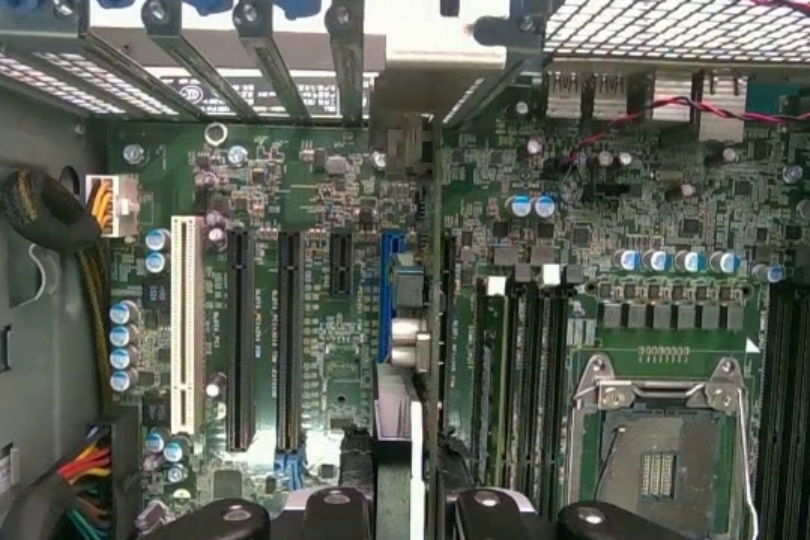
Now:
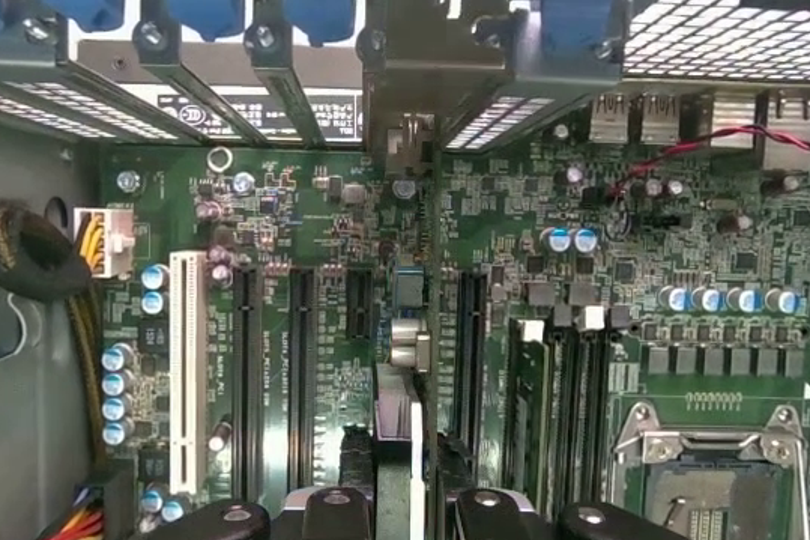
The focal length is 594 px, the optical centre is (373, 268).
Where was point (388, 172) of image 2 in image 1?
[368, 146]
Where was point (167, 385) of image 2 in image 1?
[168, 337]
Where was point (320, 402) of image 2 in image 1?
[306, 353]
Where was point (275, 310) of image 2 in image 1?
[266, 270]
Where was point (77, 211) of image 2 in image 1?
[88, 177]
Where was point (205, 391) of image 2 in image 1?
[202, 344]
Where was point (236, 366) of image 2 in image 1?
[231, 321]
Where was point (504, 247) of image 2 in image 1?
[472, 213]
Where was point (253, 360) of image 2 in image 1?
[246, 315]
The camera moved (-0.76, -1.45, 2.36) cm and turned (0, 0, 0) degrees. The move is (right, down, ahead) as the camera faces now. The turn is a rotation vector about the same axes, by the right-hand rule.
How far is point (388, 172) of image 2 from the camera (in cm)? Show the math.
Same point in image 1: (368, 146)
Lens distortion: small
With the camera's turn undone = (368, 146) rotated by (0, 0, 0) degrees = (368, 146)
Disparity in y = 146 − 172 = -26 px
Pixels from centre = 146 − 268 = -122 px
Depth = (focal length × move down − pixels from centre × move ahead) ÷ disparity = (594 × (-1.45) − (-122) × 2.36) ÷ (-26) = (-861.3 − (-287.92)) ÷ (-26) = -573.38 ÷ (-26) = 22.1 cm
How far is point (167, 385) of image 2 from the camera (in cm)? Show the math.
Same point in image 1: (168, 337)
Lens distortion: small
With the camera's turn undone = (168, 337) rotated by (0, 0, 0) degrees = (168, 337)
Disparity in y = 337 − 385 = -48 px
Pixels from centre = 337 − 268 = 69 px
Depth = (focal length × move down − pixels from centre × move ahead) ÷ disparity = (594 × (-1.45) − 69 × 2.36) ÷ (-48) = (-861.3 − 162.84) ÷ (-48) = -1024.14 ÷ (-48) = 21.3 cm
